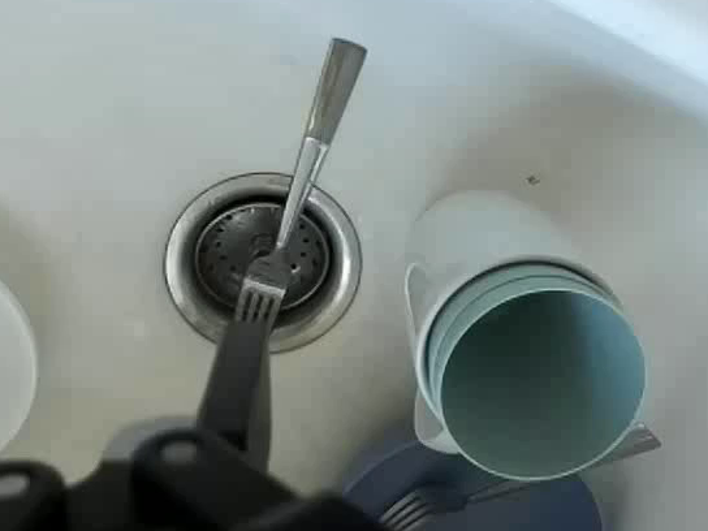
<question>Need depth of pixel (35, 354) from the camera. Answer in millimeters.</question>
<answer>The depth is 549 millimeters.</answer>
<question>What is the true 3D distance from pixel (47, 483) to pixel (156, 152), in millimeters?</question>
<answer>419 millimeters or so.</answer>
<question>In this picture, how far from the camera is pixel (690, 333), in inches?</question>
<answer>23.0 inches.</answer>
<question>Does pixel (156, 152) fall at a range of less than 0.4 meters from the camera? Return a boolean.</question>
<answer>false</answer>
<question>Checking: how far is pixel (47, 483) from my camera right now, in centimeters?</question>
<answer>Close to 10.8 centimeters.</answer>
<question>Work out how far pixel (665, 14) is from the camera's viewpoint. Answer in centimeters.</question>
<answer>Around 34.5 centimeters.</answer>
